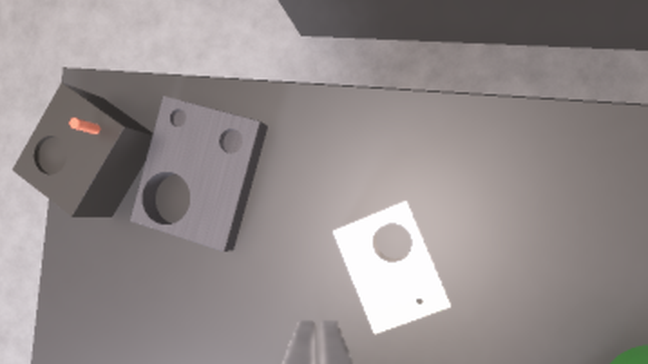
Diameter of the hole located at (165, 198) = 0.05 metres
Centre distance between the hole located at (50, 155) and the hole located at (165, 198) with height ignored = 0.10 metres
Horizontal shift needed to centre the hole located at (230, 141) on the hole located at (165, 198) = 0.08 metres
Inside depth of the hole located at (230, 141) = 0.01 metres
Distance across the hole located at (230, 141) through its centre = 0.02 metres
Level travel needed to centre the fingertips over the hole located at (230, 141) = 0.17 metres
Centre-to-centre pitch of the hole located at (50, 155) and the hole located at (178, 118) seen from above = 0.11 metres
